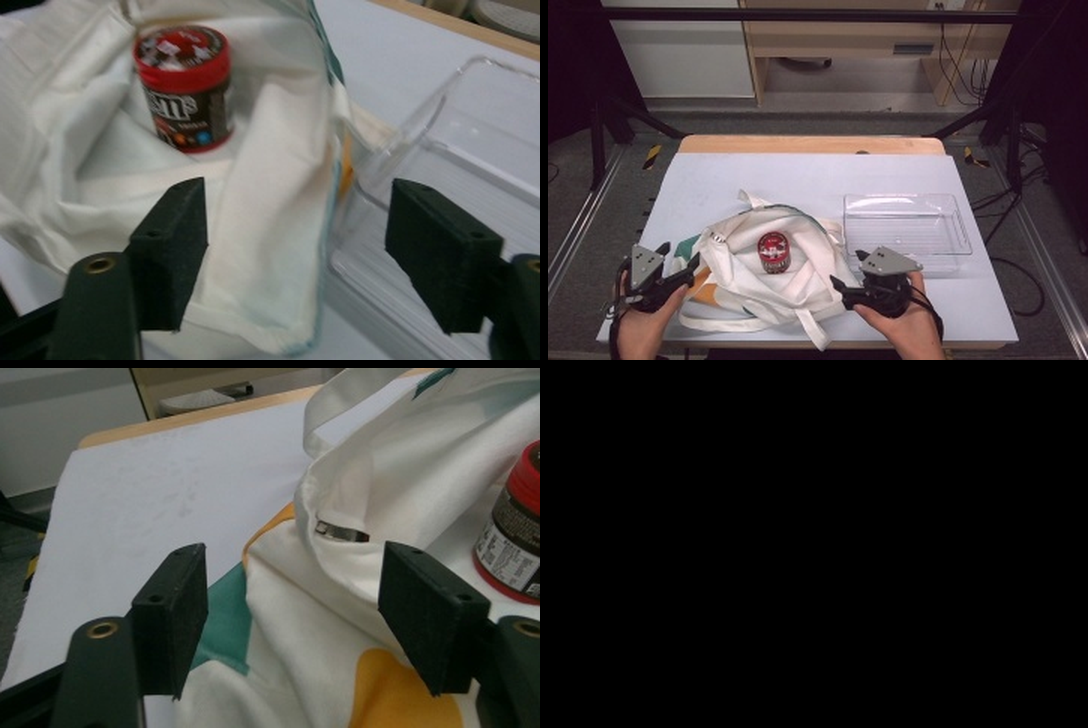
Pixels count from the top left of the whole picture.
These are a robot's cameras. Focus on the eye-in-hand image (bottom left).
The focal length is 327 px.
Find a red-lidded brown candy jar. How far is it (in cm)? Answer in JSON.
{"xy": [536, 526], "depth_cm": 15.7}
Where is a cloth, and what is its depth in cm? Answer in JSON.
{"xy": [318, 616], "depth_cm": 15.7}
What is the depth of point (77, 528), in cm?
28.1
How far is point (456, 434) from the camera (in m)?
0.207
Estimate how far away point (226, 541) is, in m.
0.250
